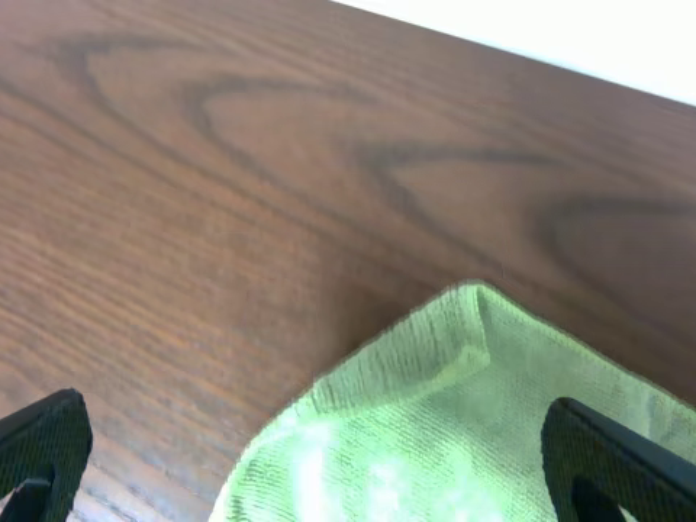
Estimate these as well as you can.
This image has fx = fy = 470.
- Which one is farther, camera-wise: the surface at column 605, row 41 or the surface at column 81, row 498?
[a] the surface at column 605, row 41
[b] the surface at column 81, row 498
- [a]
- Estimate the distance from the camera to the surface at column 593, row 342.
[a] 51 millimetres
[b] 106 millimetres
[c] 220 millimetres
- [c]
- Where along the depth axis is the surface at column 342, row 232, counting from the camera?
[a] 163 millimetres
[b] 235 millimetres
[c] 339 millimetres
- [b]
- i need the depth for the surface at column 418, row 231
[a] 139 millimetres
[b] 237 millimetres
[c] 403 millimetres
[d] 82 millimetres
- [b]
- distance from the surface at column 312, row 282 to the surface at column 593, row 342?
[a] 130 millimetres
[b] 298 millimetres
[c] 86 millimetres
[d] 197 millimetres
- [a]
- how far between the surface at column 81, row 498 and the surface at column 418, row 231
[a] 192 millimetres
[b] 57 millimetres
[c] 104 millimetres
- [a]
- The surface at column 329, row 373 — depth?
[a] 327 millimetres
[b] 136 millimetres
[c] 505 millimetres
[d] 211 millimetres
- [d]
